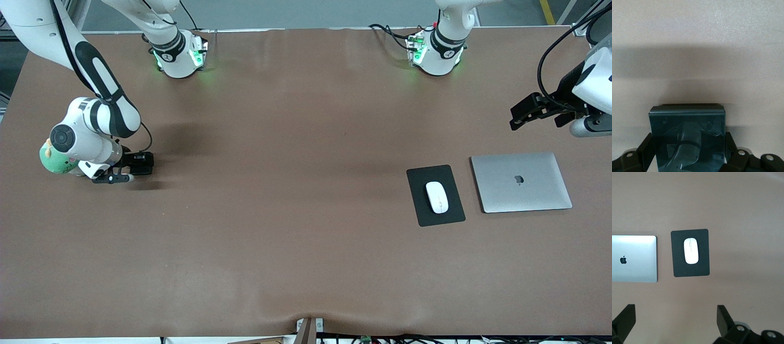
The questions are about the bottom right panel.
What is the two-direction offset between the gripper axis and the mouse seen at [691, 250], in meters? Roughly is fine. Return JSON. Count left and up as positive.
Answer:
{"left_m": -0.04, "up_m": 0.06}
Suppose you drive the end effector forward by 0.2 meters. Would you still come up short of the mouse seen at [691, 250]? Return JSON.
Answer:
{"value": true}
